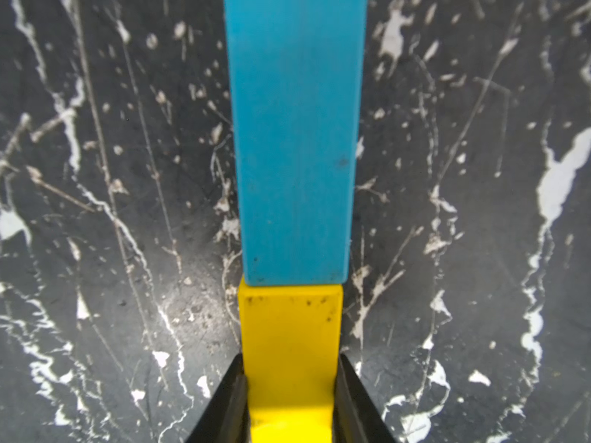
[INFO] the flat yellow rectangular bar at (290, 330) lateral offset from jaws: left: 0.002 meters
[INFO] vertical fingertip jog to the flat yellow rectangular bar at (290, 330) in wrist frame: up: 0.029 meters
